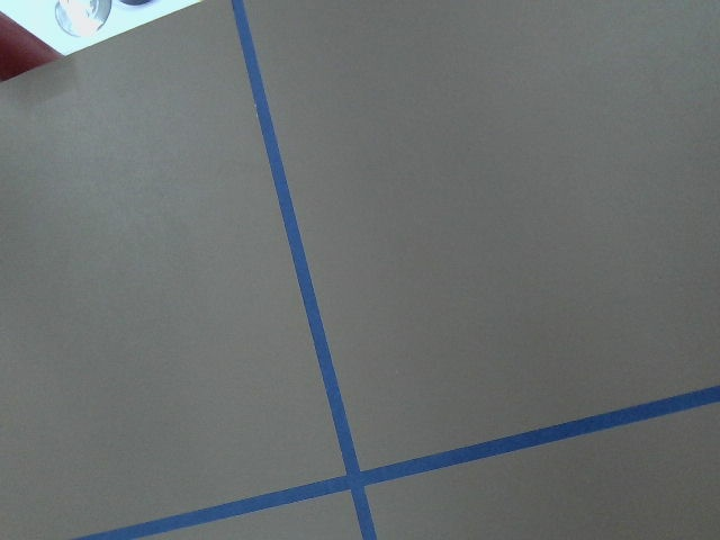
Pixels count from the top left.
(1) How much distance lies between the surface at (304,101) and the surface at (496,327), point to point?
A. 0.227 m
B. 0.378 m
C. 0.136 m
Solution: A. 0.227 m
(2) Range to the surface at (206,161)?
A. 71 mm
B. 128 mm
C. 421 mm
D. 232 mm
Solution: C. 421 mm
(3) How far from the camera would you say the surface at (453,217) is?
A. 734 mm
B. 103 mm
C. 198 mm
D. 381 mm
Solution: D. 381 mm
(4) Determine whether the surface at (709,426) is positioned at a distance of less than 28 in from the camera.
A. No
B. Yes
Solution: B. Yes
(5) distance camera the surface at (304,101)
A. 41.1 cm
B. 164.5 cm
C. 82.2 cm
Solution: A. 41.1 cm
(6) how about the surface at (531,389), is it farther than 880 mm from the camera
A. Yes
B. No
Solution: B. No
